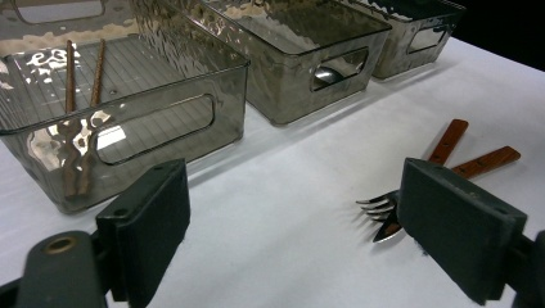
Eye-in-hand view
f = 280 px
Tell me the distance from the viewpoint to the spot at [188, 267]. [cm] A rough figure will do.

17 centimeters.

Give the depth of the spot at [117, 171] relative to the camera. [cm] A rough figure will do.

I'd estimate 19 centimeters.

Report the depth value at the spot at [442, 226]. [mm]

About 79 millimeters from the camera.

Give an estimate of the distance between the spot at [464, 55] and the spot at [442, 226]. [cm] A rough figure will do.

Somewhere around 50 centimeters.

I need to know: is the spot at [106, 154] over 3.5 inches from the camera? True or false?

true

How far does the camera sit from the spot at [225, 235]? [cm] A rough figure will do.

19 centimeters or so.

